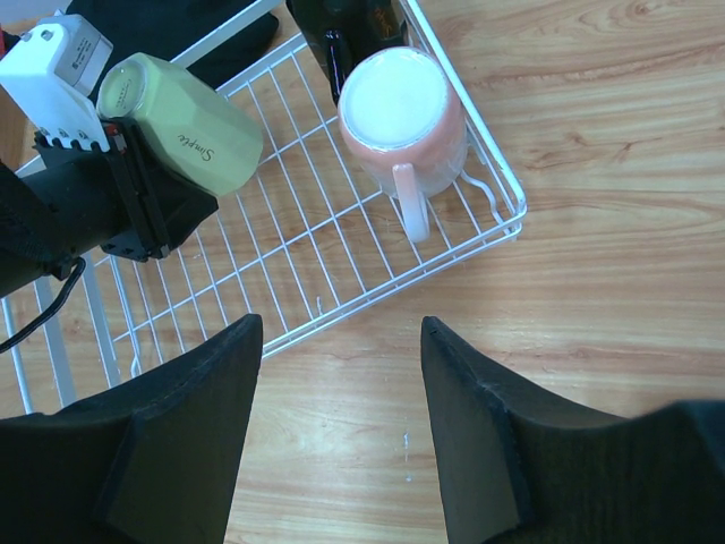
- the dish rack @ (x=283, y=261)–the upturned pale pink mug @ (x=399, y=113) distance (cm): 21
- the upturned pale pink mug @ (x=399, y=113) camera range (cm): 29
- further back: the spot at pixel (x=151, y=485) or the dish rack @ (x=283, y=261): dish rack @ (x=283, y=261)
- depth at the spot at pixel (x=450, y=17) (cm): 43
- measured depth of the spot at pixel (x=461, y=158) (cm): 34
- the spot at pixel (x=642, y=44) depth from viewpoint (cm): 37
